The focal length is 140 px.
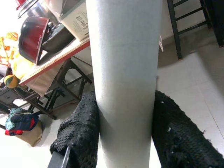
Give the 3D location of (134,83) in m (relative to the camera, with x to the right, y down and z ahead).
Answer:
(0.009, 0.000, 0.064)

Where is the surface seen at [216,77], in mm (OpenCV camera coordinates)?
(699, -46, 978)

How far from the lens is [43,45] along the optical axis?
2.548ft

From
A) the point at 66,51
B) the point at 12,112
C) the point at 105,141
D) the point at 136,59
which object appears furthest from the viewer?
the point at 12,112

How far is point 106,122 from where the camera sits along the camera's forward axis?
76 millimetres

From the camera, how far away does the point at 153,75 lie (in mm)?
67

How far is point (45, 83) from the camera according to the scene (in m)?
1.023

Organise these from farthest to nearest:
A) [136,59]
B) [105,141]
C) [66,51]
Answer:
1. [66,51]
2. [105,141]
3. [136,59]

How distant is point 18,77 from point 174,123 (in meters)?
1.302

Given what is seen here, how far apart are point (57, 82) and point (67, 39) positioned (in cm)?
57.8

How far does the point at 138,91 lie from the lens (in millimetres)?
66

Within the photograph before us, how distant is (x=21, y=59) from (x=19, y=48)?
0.363 m

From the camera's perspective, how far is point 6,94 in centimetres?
143.0

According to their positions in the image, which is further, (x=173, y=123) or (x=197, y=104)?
(x=197, y=104)

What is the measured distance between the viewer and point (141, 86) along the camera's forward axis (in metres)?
0.065

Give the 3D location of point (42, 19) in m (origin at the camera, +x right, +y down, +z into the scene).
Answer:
(-0.406, -0.366, 0.813)

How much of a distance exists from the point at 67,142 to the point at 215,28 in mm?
1255

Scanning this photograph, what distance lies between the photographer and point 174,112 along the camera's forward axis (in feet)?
0.215

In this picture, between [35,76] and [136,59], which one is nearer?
[136,59]

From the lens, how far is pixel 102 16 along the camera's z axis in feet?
0.194

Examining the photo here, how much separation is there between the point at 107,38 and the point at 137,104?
1.29 inches

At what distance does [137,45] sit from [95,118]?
0.134 feet
